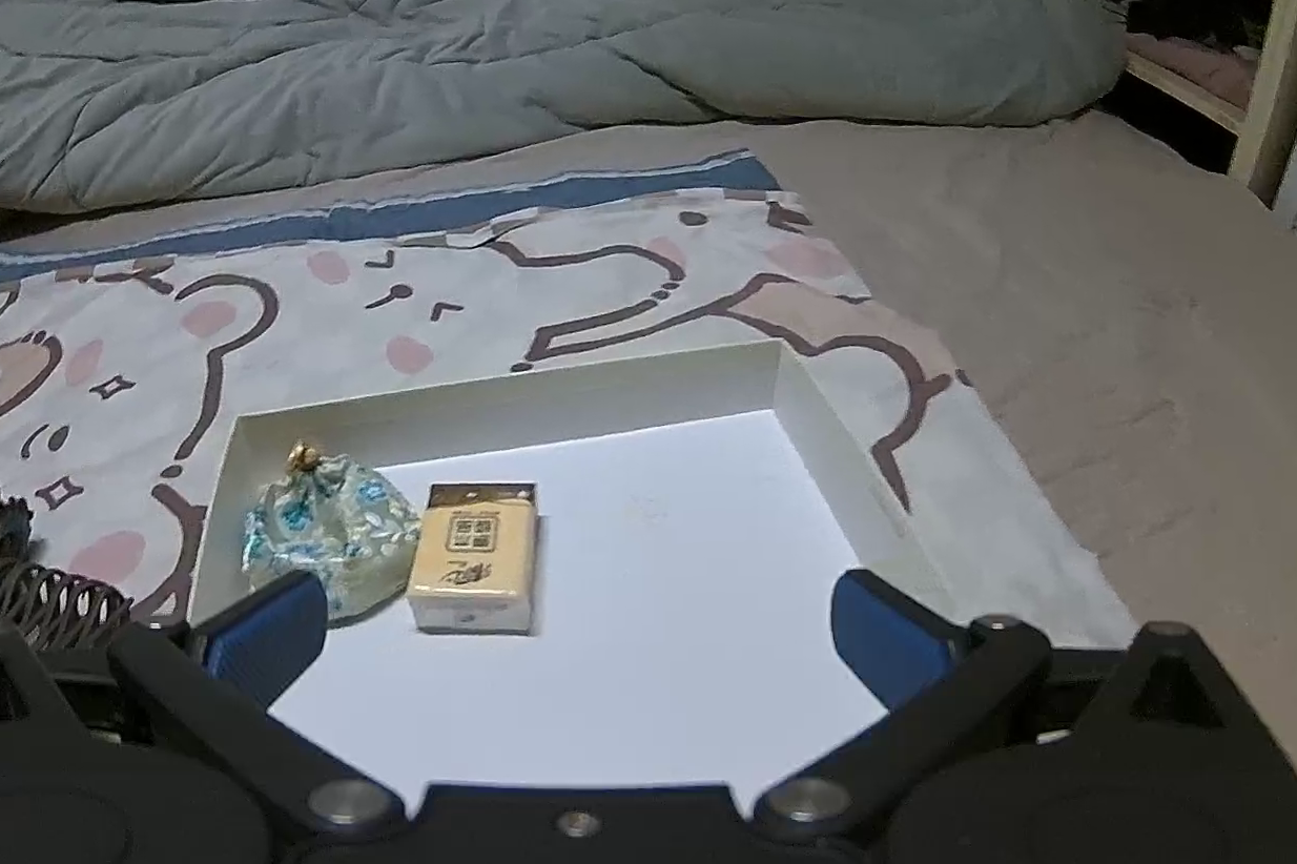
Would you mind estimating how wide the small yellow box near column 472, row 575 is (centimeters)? About 5.5 centimeters
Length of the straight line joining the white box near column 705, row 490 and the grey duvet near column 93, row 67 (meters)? About 0.827 meters
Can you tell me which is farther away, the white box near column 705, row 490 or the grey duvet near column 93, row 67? The grey duvet
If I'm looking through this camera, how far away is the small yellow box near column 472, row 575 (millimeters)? About 342 millimeters
